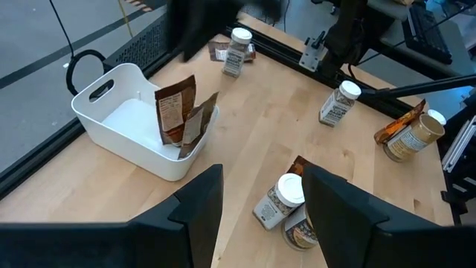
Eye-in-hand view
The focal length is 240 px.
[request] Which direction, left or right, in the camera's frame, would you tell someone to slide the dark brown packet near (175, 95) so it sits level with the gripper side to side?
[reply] right
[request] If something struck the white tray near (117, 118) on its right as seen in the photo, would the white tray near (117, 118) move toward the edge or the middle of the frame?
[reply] the edge
